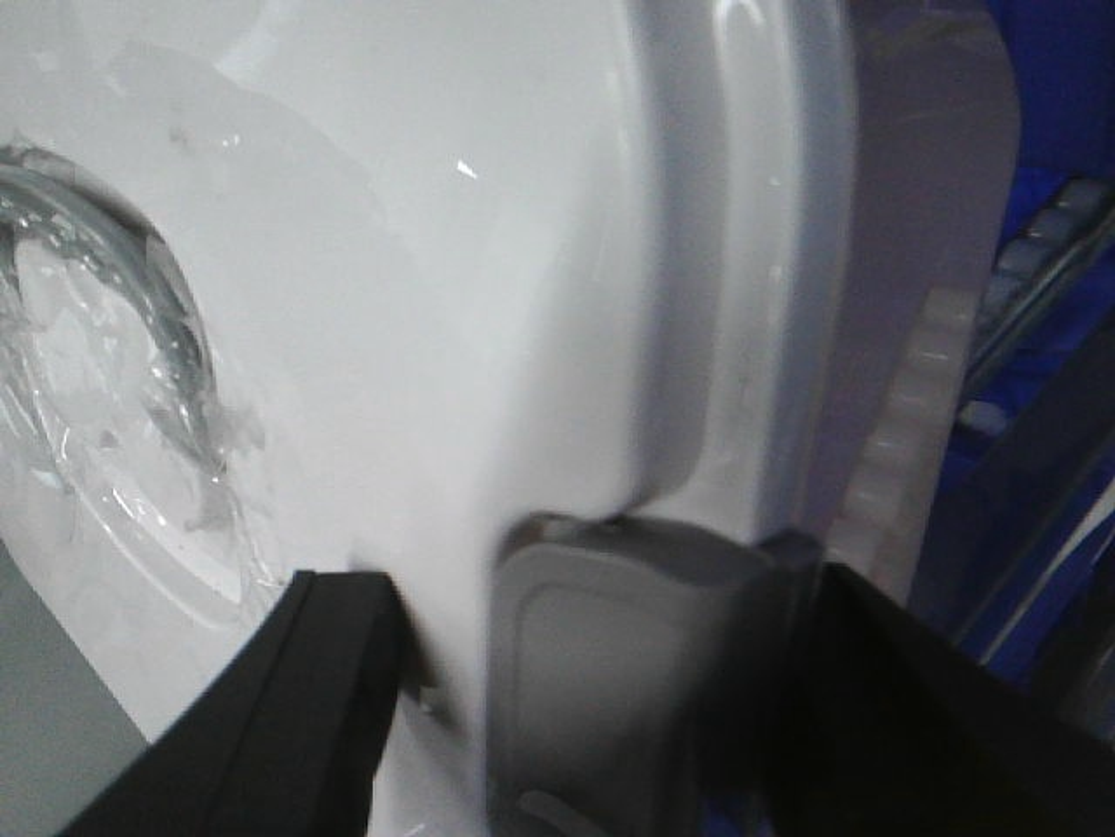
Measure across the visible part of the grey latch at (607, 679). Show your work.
Physical size ≈ 2.9 cm
Endpoints: (489, 677), (777, 683)
Apparent size = √((777 − 489)² + (683 − 677)²) = 288 px
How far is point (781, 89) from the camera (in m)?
0.066
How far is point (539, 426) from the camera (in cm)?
8.3
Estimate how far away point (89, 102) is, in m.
0.127
